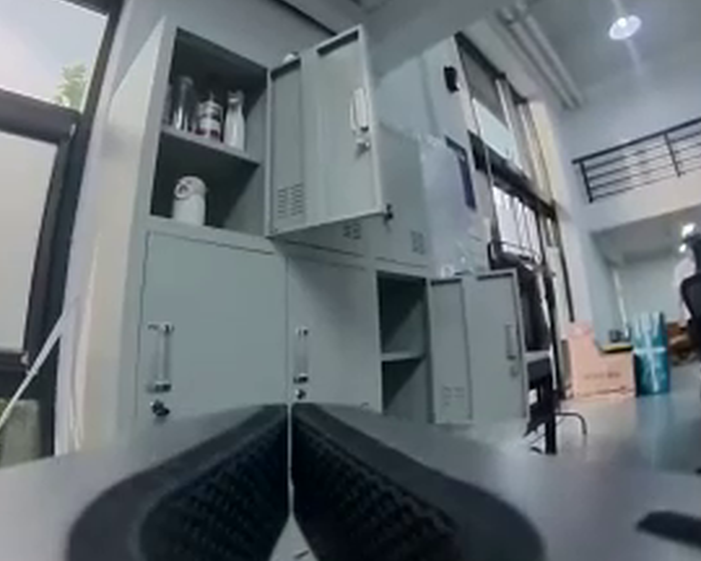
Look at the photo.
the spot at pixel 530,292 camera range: 2.73 metres
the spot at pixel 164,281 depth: 0.59 metres
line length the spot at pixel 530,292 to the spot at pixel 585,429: 1.37 metres
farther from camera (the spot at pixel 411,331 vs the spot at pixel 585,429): the spot at pixel 585,429
